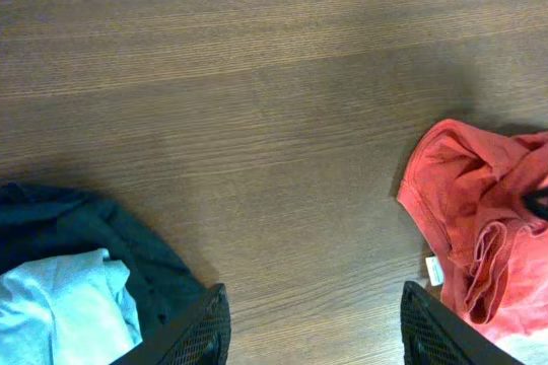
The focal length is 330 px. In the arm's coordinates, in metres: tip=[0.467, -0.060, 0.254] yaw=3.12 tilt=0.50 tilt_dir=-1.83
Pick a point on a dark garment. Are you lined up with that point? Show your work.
Dark garment: pixel (51, 221)
Going straight down, the gripper lands at: (285, 220)
Offset right in the image ≈ -0.197 m
Offset up in the image ≈ 0.002 m
Image right, in the arm's axes = (cos(yaw), sin(yaw)) = (cos(3.12), sin(3.12)) = (-1.000, 0.022)
Image up, in the arm's axes = (-sin(yaw), cos(yaw)) = (-0.022, -1.000)
Move = offset right × image right + offset up × image up = -0.197 × (-1.000, 0.022) + 0.002 × (-0.022, -1.000) = (0.197, -0.006) m
Target = tip + move = (0.467, -0.060) + (0.197, -0.006) = (0.664, -0.066) m
Length of the move = √(0.197² + (-0.006)²) = 0.197 m
Lined up (within 0.02 m)? 0.197 ≥ 0.02, so no
